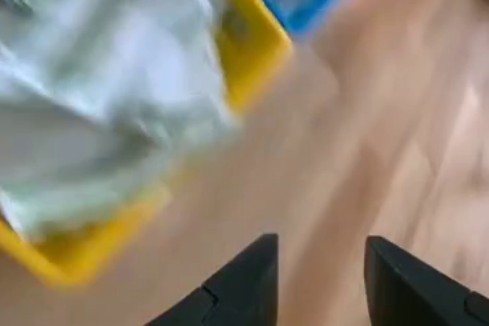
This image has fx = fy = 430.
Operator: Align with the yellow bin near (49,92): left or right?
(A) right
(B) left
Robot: (B) left
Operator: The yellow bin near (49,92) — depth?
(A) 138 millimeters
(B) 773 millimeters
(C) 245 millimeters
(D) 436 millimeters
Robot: (A) 138 millimeters
